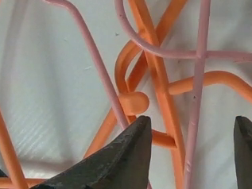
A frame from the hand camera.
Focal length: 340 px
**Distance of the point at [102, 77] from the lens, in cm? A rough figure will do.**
around 20 cm

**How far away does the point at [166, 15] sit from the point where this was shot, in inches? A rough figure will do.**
around 7 in

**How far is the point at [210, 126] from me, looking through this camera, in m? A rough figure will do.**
around 0.18 m

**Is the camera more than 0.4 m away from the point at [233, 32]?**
no

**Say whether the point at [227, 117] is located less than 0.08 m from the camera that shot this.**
no

